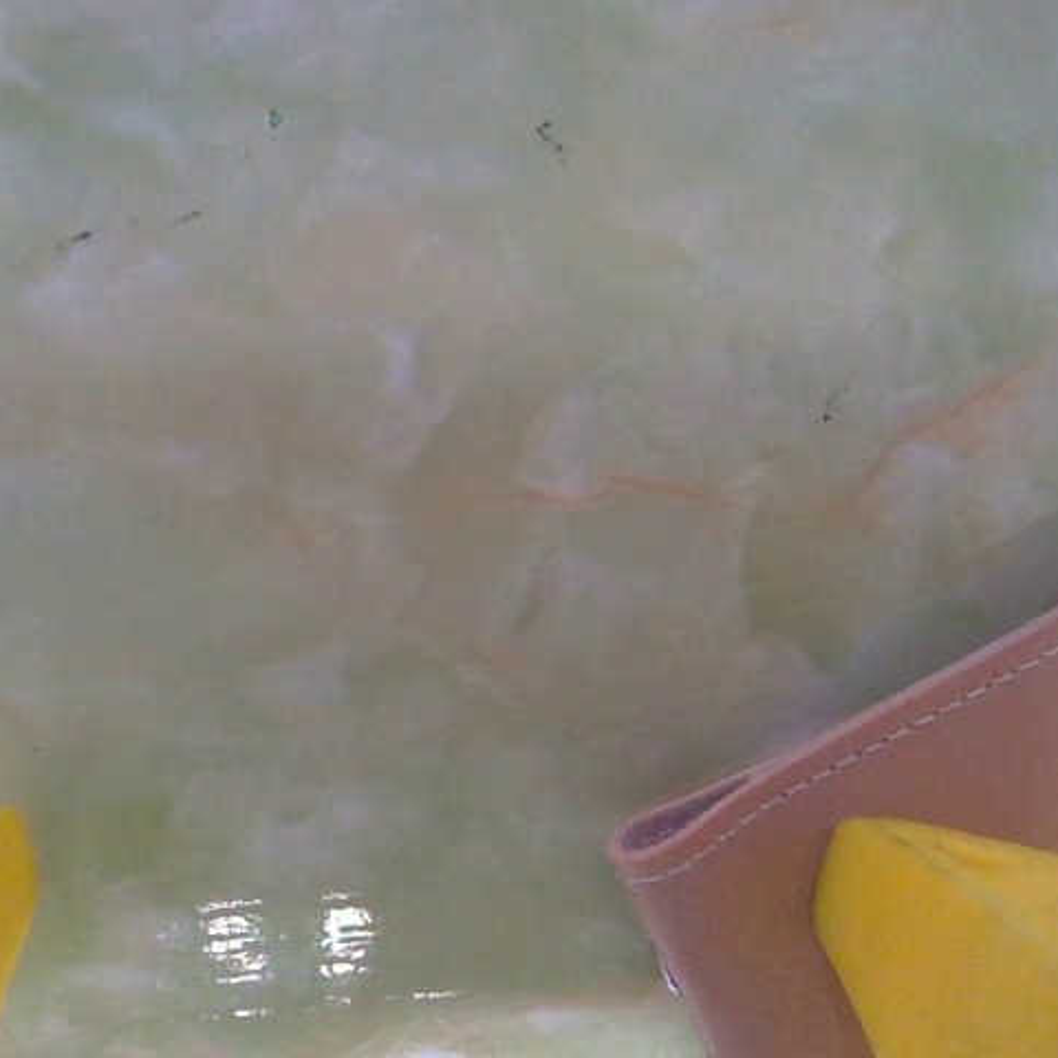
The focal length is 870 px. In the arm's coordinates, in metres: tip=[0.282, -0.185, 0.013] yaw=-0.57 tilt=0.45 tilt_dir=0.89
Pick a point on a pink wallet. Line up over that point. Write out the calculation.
Pink wallet: at (1001, 748)
Spot straight below the gripper: (429, 789)
Gap right in the image ≈ 0.062 m
Gap up in the image ≈ 0.007 m
Image right, in the arm's axes = (cos(yaw), sin(yaw)) = (cos(-0.57), sin(-0.57)) = (0.842, -0.540)
Image up, in the arm's axes = (-sin(yaw), cos(yaw)) = (0.540, 0.842)
Move = gap right × image right + gap up × image up = 0.062 × (0.842, -0.540) + 0.007 × (0.540, 0.842) = (0.056, -0.028) m
Target = tip + move = (0.282, -0.185) + (0.056, -0.028) = (0.338, -0.213) m
Length of the move = √(0.056² + (-0.028)²) = 0.063 m
Lined up to begin with (within 0.02 m)? 0.063 ≥ 0.02, so no
